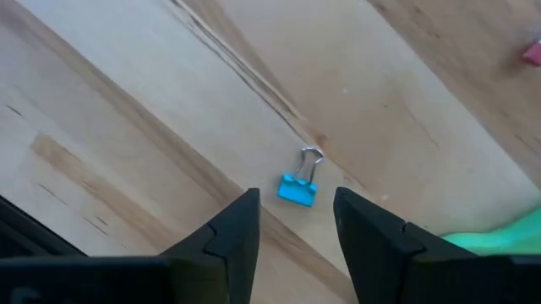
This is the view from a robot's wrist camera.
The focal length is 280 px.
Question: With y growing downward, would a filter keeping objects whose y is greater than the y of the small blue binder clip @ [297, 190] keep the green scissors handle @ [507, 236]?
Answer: yes

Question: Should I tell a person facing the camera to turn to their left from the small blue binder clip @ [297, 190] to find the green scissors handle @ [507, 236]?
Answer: yes

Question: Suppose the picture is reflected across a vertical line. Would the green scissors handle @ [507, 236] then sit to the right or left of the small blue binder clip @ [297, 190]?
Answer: left

